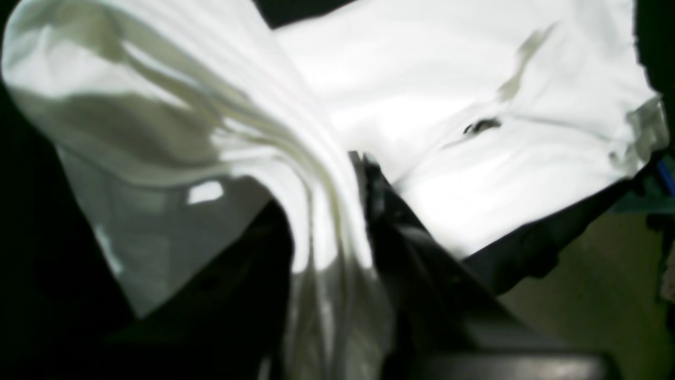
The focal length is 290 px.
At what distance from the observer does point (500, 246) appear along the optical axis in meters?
0.213

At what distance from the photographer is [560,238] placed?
0.782 ft

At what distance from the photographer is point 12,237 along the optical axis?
0.428 feet

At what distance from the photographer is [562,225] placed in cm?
23.1
